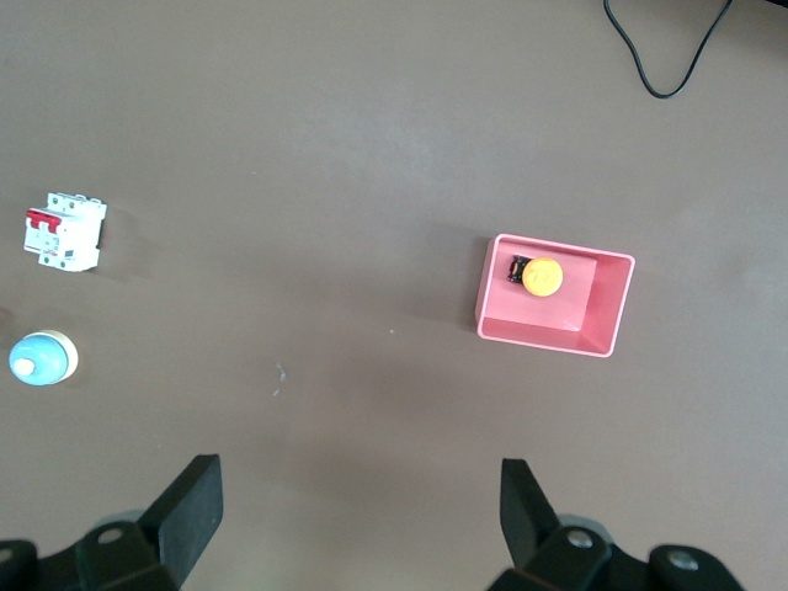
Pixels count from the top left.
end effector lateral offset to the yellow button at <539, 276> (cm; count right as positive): 15.4
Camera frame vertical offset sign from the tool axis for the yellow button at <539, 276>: up
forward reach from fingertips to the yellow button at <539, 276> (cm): 31.1
